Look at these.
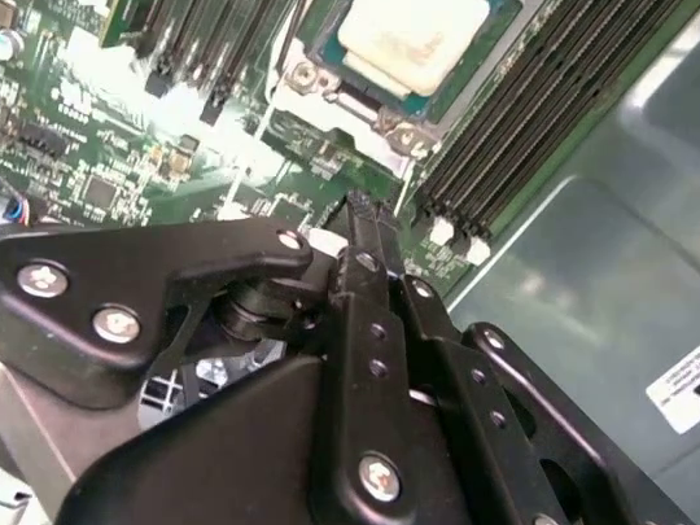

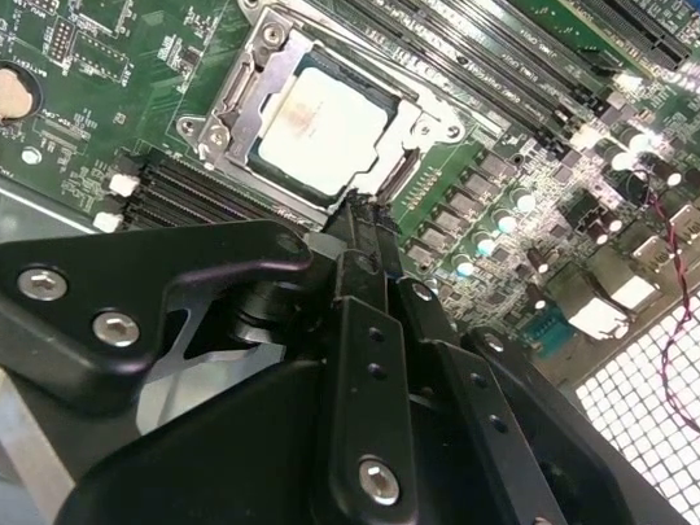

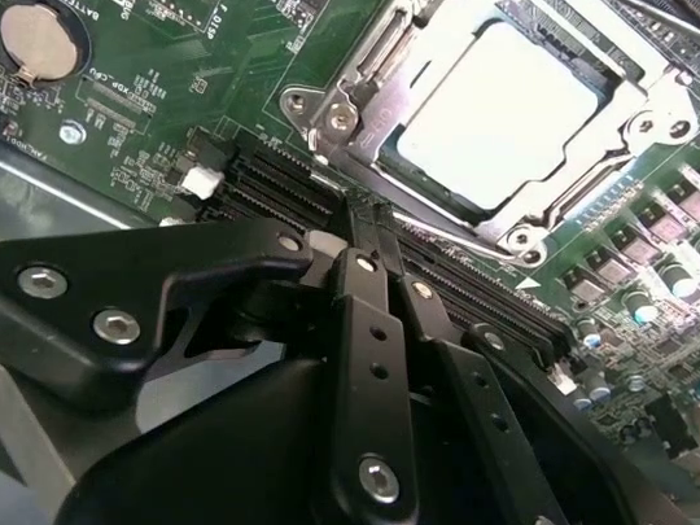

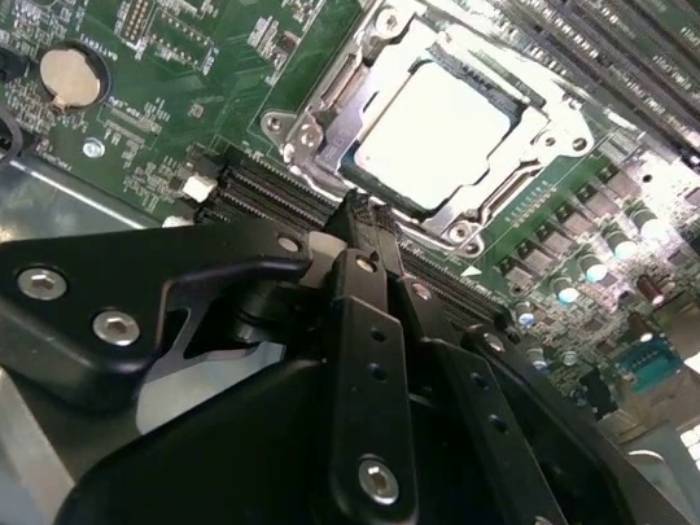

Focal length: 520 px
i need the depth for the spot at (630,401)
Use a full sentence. Along the camera's viewing axis, the spot at (630,401) is 9.8 inches out.
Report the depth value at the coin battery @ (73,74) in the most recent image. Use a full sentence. The coin battery @ (73,74) in the most recent image sits 6.5 inches from the camera.
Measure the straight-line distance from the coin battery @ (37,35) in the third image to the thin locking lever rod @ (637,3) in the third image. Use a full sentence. The real-world distance between the coin battery @ (37,35) in the third image and the thin locking lever rod @ (637,3) in the third image is approximately 6.0 inches.
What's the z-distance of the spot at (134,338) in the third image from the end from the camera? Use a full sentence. The distance from the camera to the spot at (134,338) in the third image from the end is 2.7 inches.
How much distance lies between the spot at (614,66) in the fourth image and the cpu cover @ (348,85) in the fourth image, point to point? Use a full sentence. distance from the spot at (614,66) in the fourth image to the cpu cover @ (348,85) in the fourth image is roughly 3.4 inches
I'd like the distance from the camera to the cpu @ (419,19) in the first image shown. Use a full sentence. From where the picture was taken, the cpu @ (419,19) in the first image shown is about 7.0 inches away.
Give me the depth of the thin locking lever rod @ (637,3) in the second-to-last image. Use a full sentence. The thin locking lever rod @ (637,3) in the second-to-last image is at a depth of 5.0 inches.
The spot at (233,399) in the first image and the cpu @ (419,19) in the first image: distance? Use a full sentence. The distance separating the spot at (233,399) in the first image and the cpu @ (419,19) in the first image is roughly 6.1 inches.
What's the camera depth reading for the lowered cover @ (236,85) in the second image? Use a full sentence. The estimated depth of the lowered cover @ (236,85) in the second image from the camera is 7.6 inches.
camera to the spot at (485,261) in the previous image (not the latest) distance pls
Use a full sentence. The spot at (485,261) in the previous image (not the latest) lies at roughly 7.1 inches from the camera.
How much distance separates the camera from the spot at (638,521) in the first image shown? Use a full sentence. Relative to the camera, the spot at (638,521) in the first image shown sits at a depth of 3.3 inches.
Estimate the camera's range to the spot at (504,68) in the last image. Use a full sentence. The spot at (504,68) in the last image lies at roughly 6.6 inches from the camera.
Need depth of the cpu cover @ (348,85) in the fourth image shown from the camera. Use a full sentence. The cpu cover @ (348,85) in the fourth image shown is at a depth of 6.6 inches.
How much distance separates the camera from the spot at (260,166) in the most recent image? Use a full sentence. The camera's distance to the spot at (260,166) in the most recent image comes out to 7.5 inches.
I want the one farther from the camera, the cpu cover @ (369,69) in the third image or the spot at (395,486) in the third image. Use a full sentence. Comparing the cpu cover @ (369,69) in the third image with the spot at (395,486) in the third image, the object at greater depth is the cpu cover @ (369,69) in the third image.
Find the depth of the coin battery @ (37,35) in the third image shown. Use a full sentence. Seen from the camera, the coin battery @ (37,35) in the third image shown lies at a depth of 5.1 inches.
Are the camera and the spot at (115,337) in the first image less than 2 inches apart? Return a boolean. False
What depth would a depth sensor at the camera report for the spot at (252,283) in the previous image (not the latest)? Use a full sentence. Measured from the camera, the spot at (252,283) in the previous image (not the latest) is 4.1 inches away.
